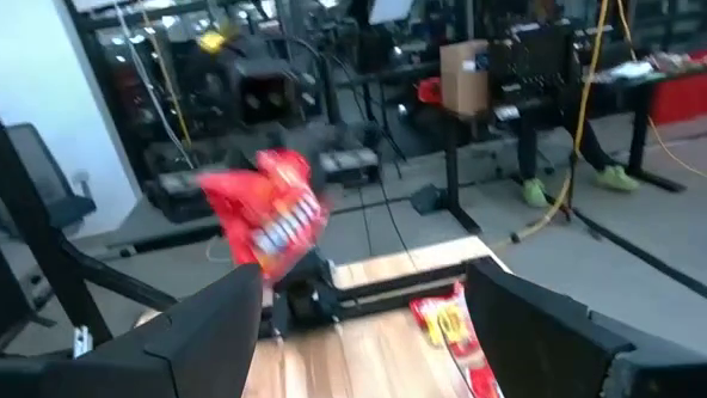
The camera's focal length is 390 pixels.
### Left or right: which way must the jaws travel to line up with the red candy packet located at x=265, y=203?
Left

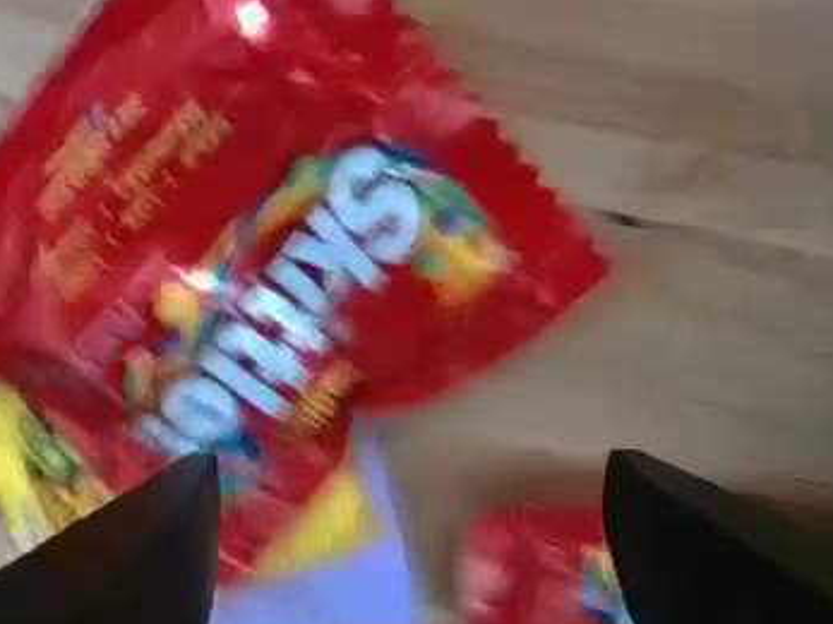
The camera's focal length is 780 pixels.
### Left or right: which way must the jaws travel to line up with the red candy packet located at x=250, y=243?
Left

